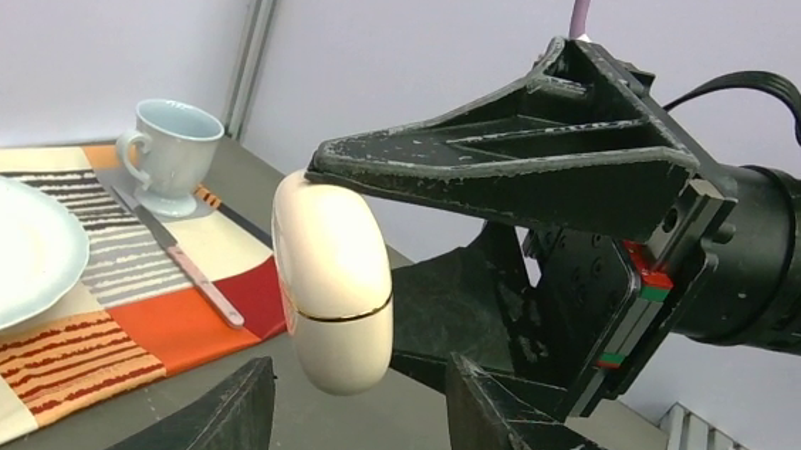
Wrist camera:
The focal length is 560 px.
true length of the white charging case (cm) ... 5
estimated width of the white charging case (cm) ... 2
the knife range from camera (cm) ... 54
